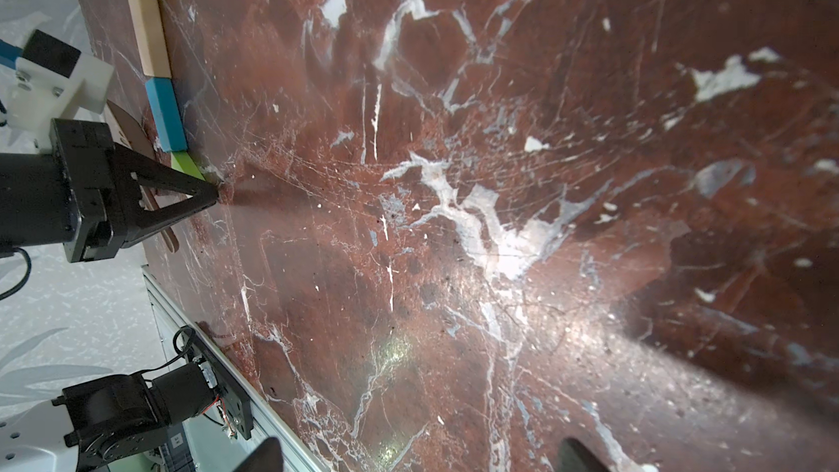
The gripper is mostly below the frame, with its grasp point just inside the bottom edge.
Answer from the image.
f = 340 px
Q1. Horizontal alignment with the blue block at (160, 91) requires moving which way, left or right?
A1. left

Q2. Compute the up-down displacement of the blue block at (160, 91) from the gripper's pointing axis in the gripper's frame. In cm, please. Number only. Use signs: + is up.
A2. +7.8

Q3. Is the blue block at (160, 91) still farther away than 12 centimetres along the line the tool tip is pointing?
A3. yes

